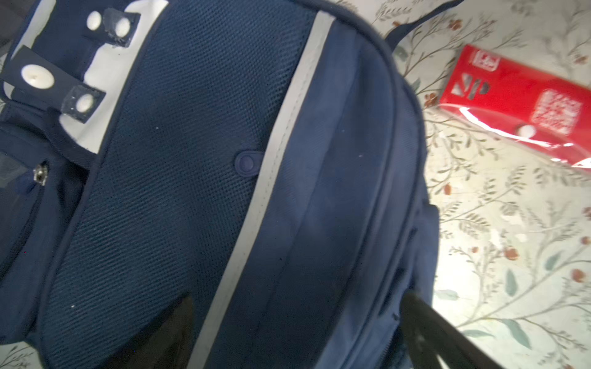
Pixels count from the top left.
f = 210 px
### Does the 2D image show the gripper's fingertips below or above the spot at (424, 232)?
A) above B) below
B)

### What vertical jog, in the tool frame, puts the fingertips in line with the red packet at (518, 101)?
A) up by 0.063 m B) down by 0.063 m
A)

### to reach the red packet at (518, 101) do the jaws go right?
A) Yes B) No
A)

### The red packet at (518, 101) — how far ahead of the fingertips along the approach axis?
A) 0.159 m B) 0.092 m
A)

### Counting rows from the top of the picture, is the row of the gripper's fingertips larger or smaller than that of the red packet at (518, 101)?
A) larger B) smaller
A)

